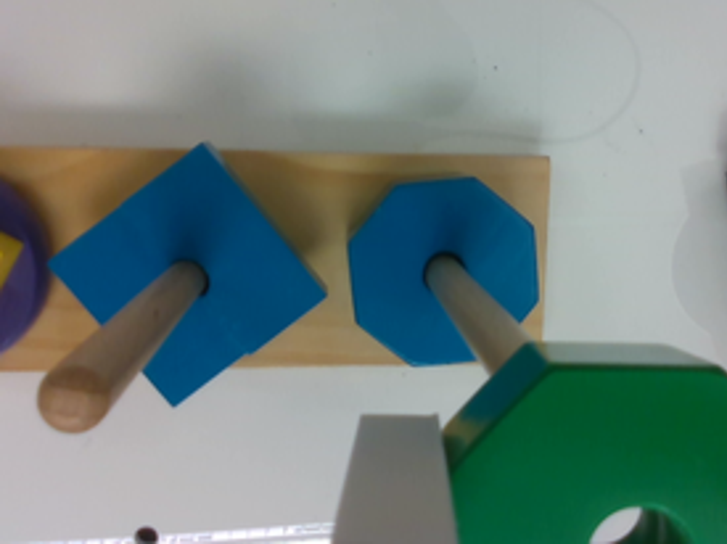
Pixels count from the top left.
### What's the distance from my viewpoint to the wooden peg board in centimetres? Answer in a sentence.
The depth of the wooden peg board is 32.0 cm.

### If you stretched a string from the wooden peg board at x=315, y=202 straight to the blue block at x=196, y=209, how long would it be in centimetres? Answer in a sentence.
The estimated distance from the blue block at x=196, y=209 to the wooden peg board at x=315, y=202 is 5.5 cm.

